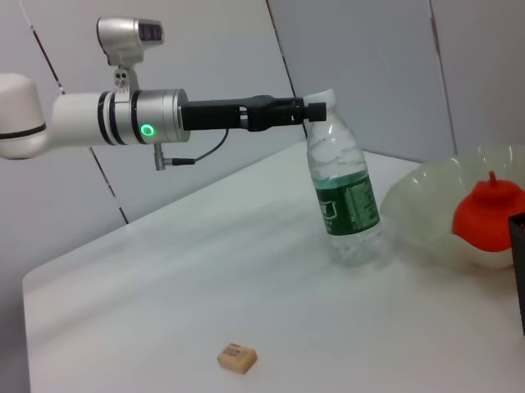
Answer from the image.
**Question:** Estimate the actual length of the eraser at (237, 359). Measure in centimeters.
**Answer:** My estimate is 3.6 centimeters.

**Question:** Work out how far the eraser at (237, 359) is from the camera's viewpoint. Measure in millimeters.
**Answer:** Somewhere near 467 millimeters.

